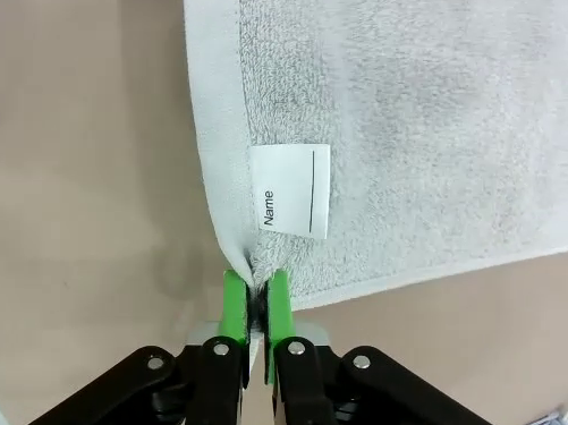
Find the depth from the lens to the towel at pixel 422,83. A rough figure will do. ~14 centimeters
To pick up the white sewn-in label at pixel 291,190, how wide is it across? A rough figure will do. ~3 centimeters
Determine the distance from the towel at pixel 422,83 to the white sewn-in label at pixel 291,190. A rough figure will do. ~7 centimeters
